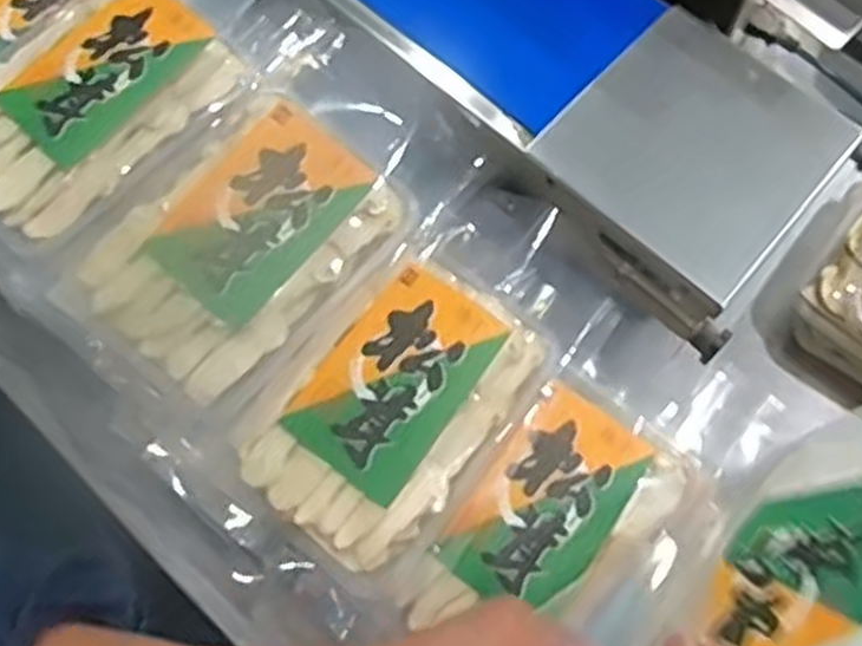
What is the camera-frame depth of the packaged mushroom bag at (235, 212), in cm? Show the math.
Opposite edges: (404, 68), (131, 364)
Real size across the line of sight ≈ 24.2 cm
Apparent size = sqrt((404 - 131)^2 + (364 - 68)^2) = 403 px
Focal length ≈ 910 px
Distance from the camera = focal length * real size / apparent size = 910 * 24.2 / 403 = 54.6 cm
